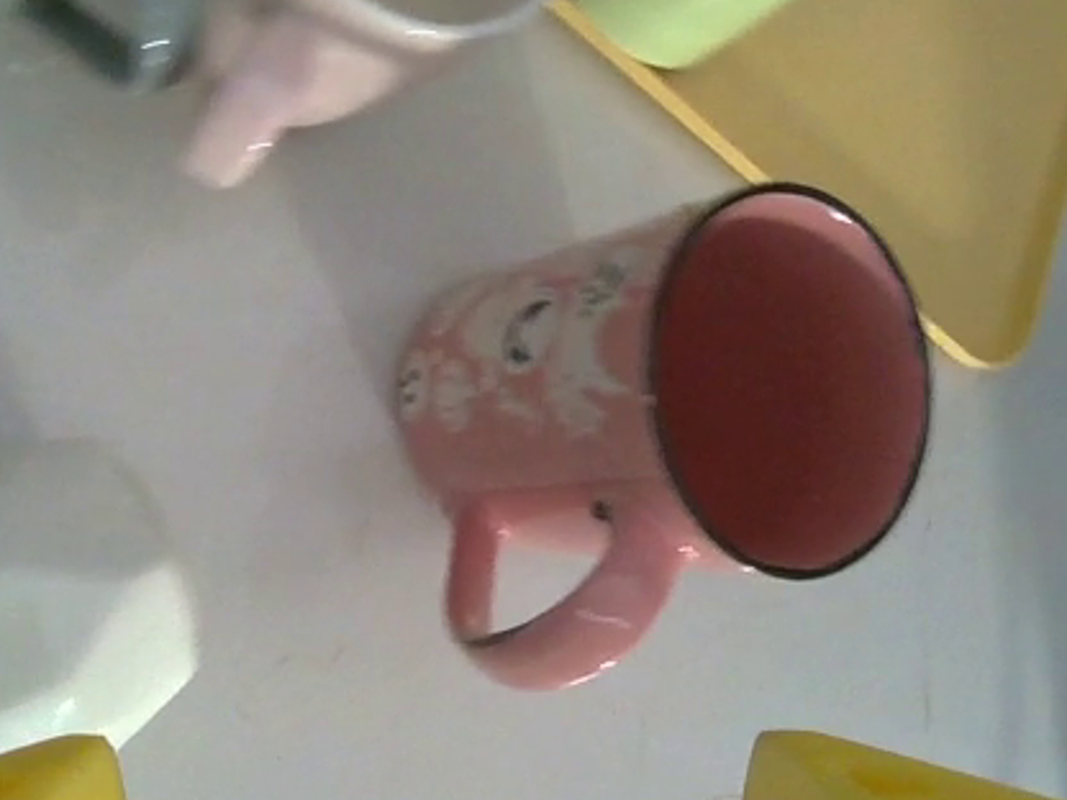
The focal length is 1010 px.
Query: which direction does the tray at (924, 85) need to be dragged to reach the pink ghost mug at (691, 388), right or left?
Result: Left.
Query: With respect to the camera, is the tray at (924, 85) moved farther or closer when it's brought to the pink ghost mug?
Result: Closer.
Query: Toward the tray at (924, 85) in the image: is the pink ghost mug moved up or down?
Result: Up.
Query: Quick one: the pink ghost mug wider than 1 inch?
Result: Yes.
